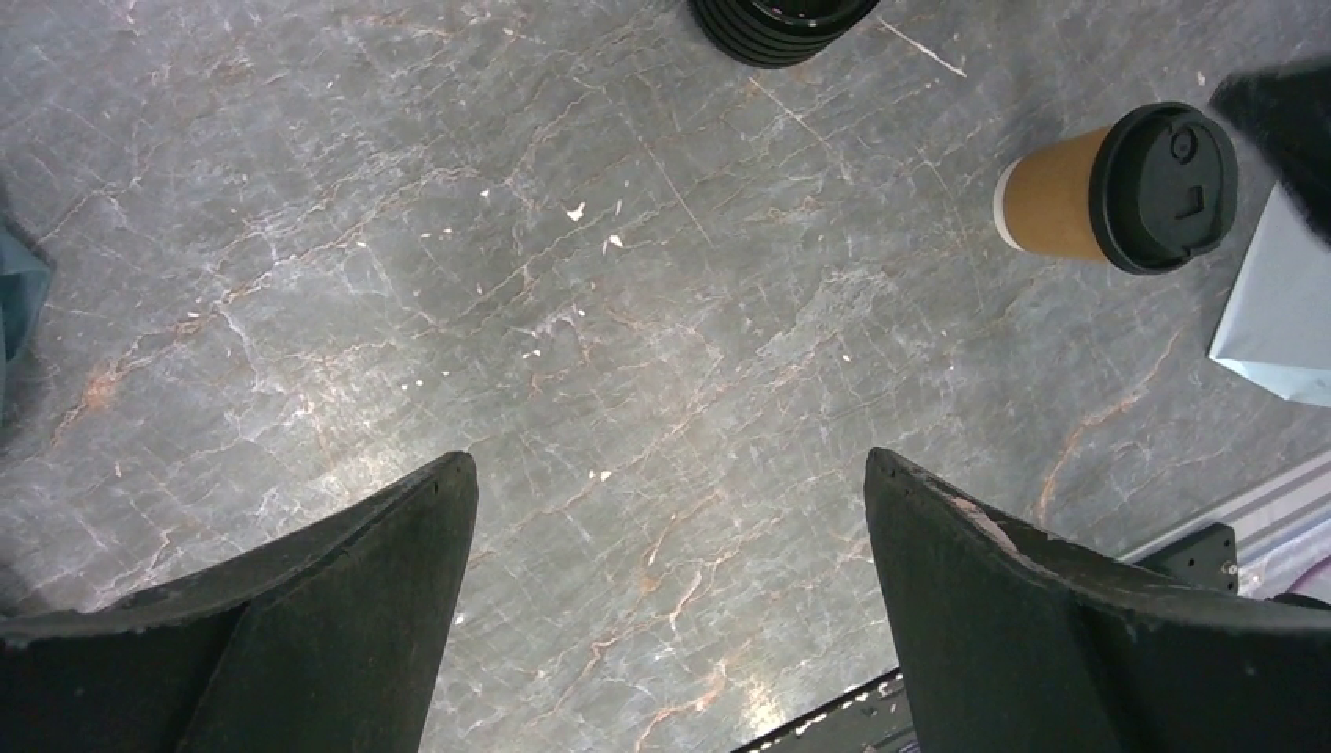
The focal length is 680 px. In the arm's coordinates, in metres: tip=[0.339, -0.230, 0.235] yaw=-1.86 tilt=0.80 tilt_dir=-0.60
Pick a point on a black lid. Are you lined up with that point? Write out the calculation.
Black lid: at (1166, 165)
Spot straight below the gripper: (544, 362)
Offset right in the picture ~ 0.301 m
Offset up in the picture ~ 0.098 m
Picture right, in the arm's axes = (cos(yaw), sin(yaw)) = (cos(-1.86), sin(-1.86)) = (-0.285, -0.958)
Picture up, in the arm's axes = (-sin(yaw), cos(yaw)) = (0.958, -0.285)
Move = offset right * picture right + offset up * picture up = 0.301 * (-0.285, -0.958) + 0.098 * (0.958, -0.285) = (0.008, -0.316) m
New position = tip + move = (0.339, -0.230) + (0.008, -0.316) = (0.347, -0.546) m
Distance to move = sqrt(0.008**2 + (-0.316)**2) = 0.316 m
Lined up (within 0.02 m)? 0.316 >= 0.02, so no
